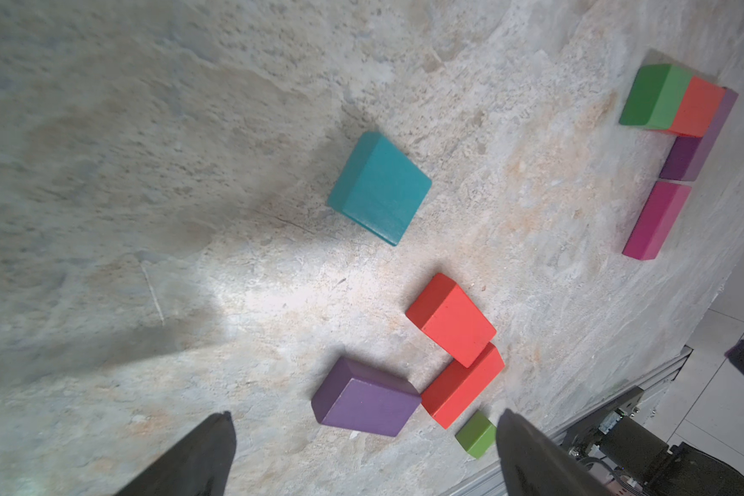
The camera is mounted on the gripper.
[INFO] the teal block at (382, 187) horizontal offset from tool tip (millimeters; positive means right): 5
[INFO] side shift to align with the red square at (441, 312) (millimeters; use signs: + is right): 38
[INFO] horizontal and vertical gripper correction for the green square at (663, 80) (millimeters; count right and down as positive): 165, -101
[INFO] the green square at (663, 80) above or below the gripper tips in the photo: above
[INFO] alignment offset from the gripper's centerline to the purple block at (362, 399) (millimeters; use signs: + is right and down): -2, 35
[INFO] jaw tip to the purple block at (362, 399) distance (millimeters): 50
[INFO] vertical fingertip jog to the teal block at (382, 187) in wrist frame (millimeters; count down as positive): -64
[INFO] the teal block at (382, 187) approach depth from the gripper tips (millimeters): 41
